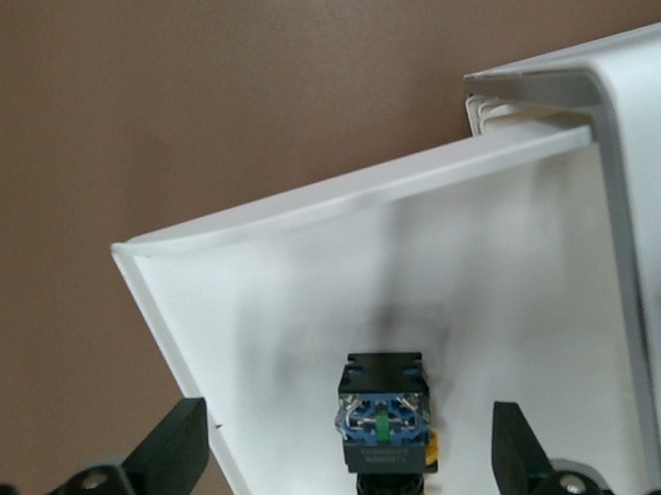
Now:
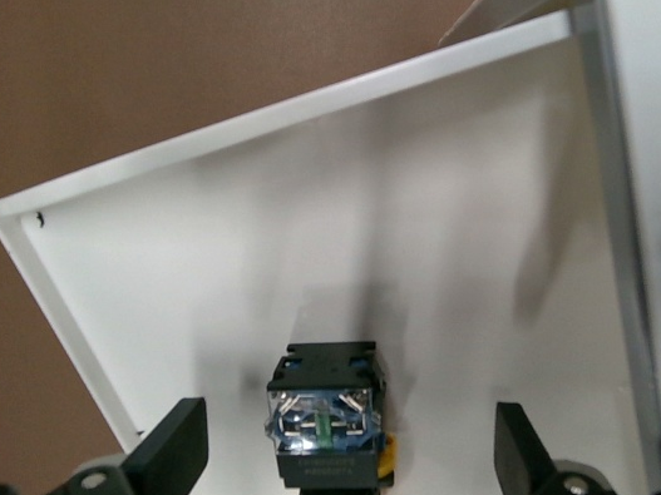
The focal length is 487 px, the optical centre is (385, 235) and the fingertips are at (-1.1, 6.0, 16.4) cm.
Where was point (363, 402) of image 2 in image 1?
[415, 404]
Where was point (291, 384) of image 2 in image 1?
[356, 388]
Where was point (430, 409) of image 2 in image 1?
[465, 409]
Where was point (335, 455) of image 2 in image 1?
[391, 446]
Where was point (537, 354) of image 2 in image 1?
[553, 364]
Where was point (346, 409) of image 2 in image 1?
[401, 408]
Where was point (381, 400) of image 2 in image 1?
[428, 401]
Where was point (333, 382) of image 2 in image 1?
[390, 387]
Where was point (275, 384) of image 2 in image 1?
[343, 387]
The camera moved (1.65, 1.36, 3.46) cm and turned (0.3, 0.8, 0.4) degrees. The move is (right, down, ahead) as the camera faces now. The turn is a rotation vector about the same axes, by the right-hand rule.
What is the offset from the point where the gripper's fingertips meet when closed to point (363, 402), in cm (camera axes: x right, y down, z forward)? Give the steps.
Same point in image 1: (415, 404)
Lens distortion: small
With the camera's turn undone = (415, 404) rotated by (-0.3, -0.8, -0.4) degrees = (409, 407)
Disparity in x = 409 - 363 = 46 px
Pixels from centre = 409 - 385 = 24 px
Depth = (focal length * move right - pixels from centre * move ahead) / disparity = (487 * 1.65 - 24 * 3.46) / 46 = (803.55 - 83.04) / 46 = 720.51 / 46 = 15.7 cm
Right of the camera = (x - centre x) * depth / focal length = (363 - 385) * 15.7 / 487 = -0.7 cm
Down from the camera = (y - centre y) * depth / focal length = (402 - 235) * 15.7 / 487 = 5.4 cm
Offset = (right, down, depth) - fingertips = (-0.7, 5.4, 15.7) - (-1.1, 6.0, 16.4) = (0.4, -0.6, -0.7) cm
Between the fingers? yes
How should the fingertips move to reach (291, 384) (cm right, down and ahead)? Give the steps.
Same point in image 1: (356, 388)
Lens distortion: small
With the camera's turn undone = (356, 388) rotated by (-0.3, -0.8, -0.4) degrees = (350, 391)
Disparity in x = 350 - 291 = 59 px
Pixels from centre = 350 - 385 = -35 px
Depth = (focal length * move right - pixels from centre * move ahead) / disparity = (487 * 1.65 - (-35) * 3.46) / 59 = (803.55 - (-121.1)) / 59 = 924.65 / 59 = 15.7 cm
Right of the camera = (x - centre x) * depth / focal length = (291 - 385) * 15.7 / 487 = -3.0 cm
Down from the camera = (y - centre y) * depth / focal length = (384 - 235) * 15.7 / 487 = 4.8 cm
Offset = (right, down, depth) - fingertips = (-3.0, 4.8, 15.7) - (-1.1, 6.0, 16.4) = (-1.9, -1.2, -0.7) cm
Between the fingers? maybe
